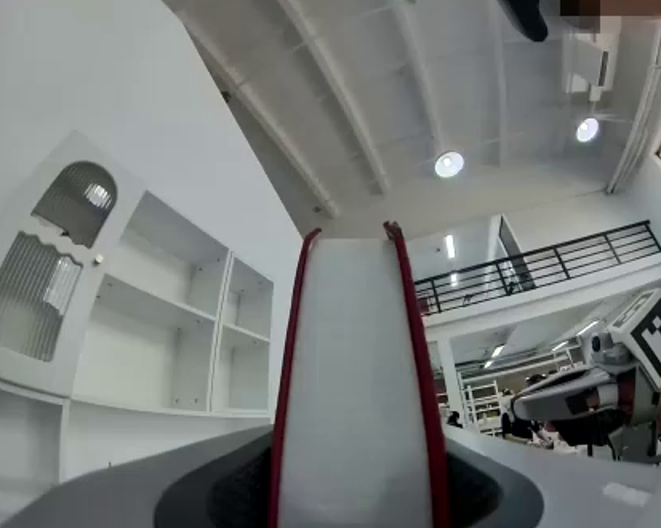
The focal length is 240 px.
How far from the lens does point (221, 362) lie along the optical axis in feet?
3.199

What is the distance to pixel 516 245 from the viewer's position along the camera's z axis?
4387 mm

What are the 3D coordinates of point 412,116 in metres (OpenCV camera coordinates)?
(1.504, -2.908, 4.315)

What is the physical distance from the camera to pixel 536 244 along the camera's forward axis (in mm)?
4162

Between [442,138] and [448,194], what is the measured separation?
4.428ft

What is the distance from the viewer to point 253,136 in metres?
4.281

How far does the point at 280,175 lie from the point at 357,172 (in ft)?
5.531

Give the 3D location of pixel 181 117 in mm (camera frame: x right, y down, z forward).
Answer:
(-823, -847, 1193)

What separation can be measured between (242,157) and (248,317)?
3.879 ft

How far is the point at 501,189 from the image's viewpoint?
490.2cm

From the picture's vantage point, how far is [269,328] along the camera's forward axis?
101.5 cm

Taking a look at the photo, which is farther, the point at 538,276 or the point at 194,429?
the point at 538,276

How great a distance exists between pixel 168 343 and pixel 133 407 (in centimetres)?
35.2

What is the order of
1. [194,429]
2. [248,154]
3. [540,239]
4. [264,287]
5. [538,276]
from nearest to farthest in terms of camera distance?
[194,429] < [264,287] < [248,154] < [538,276] < [540,239]

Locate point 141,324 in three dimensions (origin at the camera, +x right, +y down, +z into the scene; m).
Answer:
(-0.673, 0.184, 0.725)

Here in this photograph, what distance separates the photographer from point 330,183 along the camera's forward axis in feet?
18.484

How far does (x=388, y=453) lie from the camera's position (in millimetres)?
68

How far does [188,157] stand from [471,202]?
222.32 inches

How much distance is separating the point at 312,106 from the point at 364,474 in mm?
5202

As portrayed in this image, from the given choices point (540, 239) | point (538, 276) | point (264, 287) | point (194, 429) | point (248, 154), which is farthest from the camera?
point (540, 239)

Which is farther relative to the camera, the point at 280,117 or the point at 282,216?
the point at 280,117

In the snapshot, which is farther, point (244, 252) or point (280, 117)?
point (280, 117)

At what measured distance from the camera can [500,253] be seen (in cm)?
531.0
